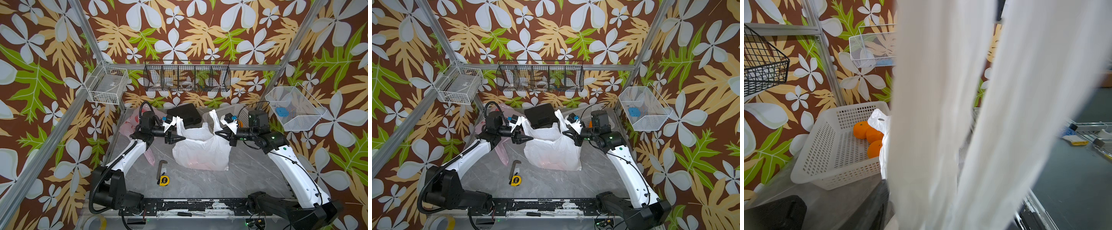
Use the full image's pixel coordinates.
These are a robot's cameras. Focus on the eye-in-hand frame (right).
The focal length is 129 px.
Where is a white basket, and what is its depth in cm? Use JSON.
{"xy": [823, 159], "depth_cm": 42.3}
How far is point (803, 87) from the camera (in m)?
0.543
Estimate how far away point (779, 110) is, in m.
0.454
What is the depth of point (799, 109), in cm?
52.5
